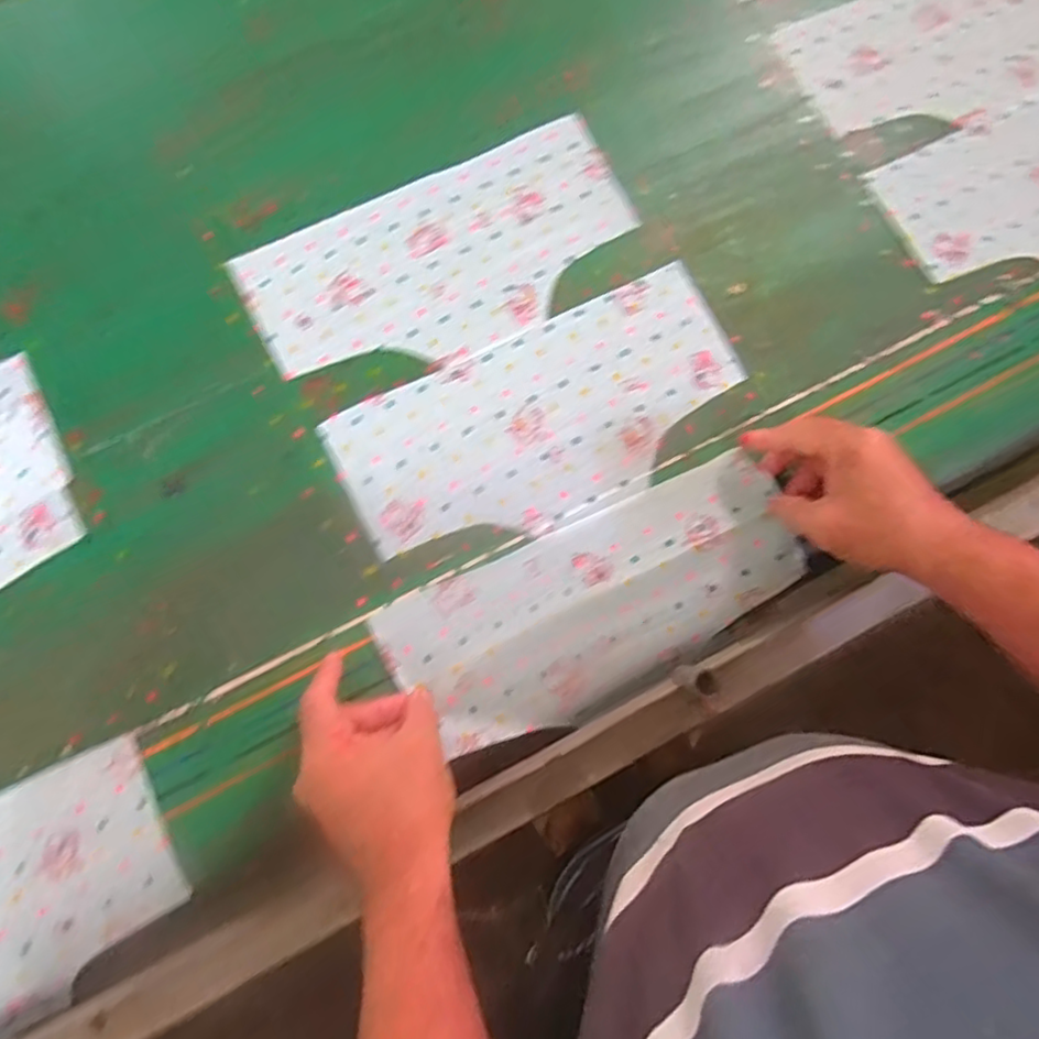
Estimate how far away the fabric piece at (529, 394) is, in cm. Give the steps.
Edge pixels: (357, 511), (731, 345)
Actual size ≈ 32.7 cm
Apparent size = sqrt((731 - 357)^2 + (511 - 345)^2) = 409 px
Focal length ≈ 700 px
Distance from the camera = focal length * actual size / apparent size = 700 * 32.7 / 409 = 56.0 cm
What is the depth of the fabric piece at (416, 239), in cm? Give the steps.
Edge pixels: (266, 344), (623, 189)
Actual size ≈ 32.4 cm
Apparent size = sqrt((623 - 266)^2 + (344 - 189)^2) = 389 px
Distance from the camera = focal length * actual size / apparent size = 700 * 32.4 / 389 = 58.3 cm
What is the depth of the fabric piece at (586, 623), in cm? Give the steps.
Edge pixels: (401, 688), (777, 522)
Actual size ≈ 31.3 cm
Apparent size = sqrt((777 - 401)^2 + (688 - 522)^2) = 411 px
Distance from the camera = focal length * actual size / apparent size = 700 * 31.3 / 411 = 53.3 cm
